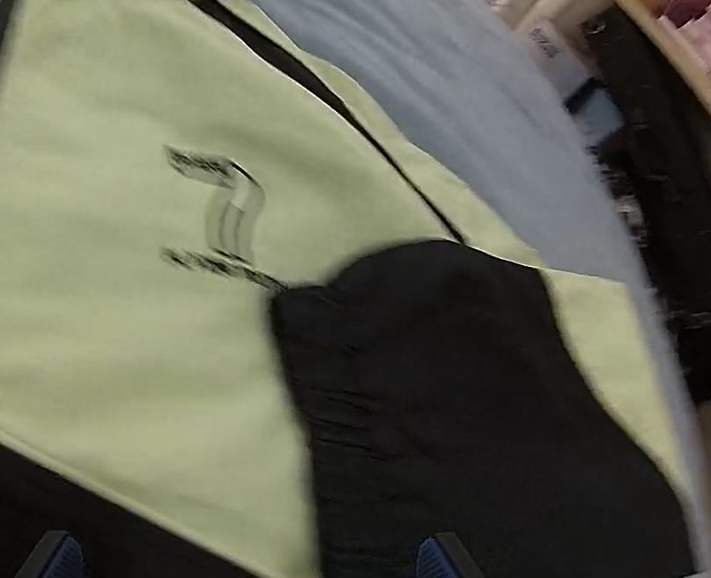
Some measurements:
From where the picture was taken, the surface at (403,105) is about 12.0 inches away.
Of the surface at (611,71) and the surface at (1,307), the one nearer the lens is the surface at (1,307).
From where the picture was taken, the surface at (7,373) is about 3.8 inches away.
